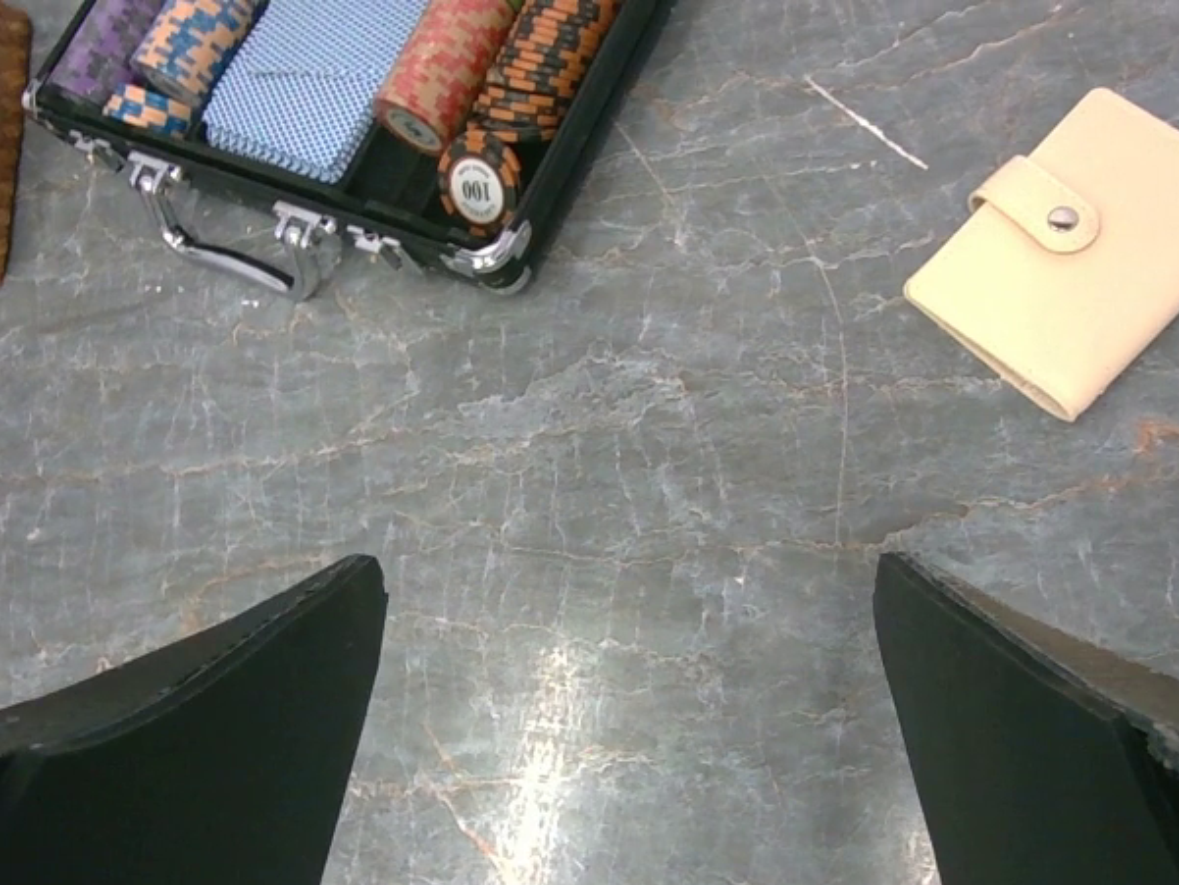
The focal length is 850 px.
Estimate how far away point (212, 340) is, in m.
0.402
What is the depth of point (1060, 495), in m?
0.292
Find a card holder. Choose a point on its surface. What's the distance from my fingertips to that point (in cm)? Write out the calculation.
Where the fingertips would meet: at (628, 571), depth ≈ 14.9 cm
Card holder: at (1115, 216), depth ≈ 29.5 cm
Ahead = object depth - fingertip depth = 29.5 - 14.9 = 14.6 cm
Right of the fingertips ≈ 16.9 cm
Down from the fingertips ≈ -10.7 cm
Total distance = √(ahead² + right² + down²) = √(14.6² + 16.9² + (-10.7)²) = 24.8 cm
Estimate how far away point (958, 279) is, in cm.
30.4
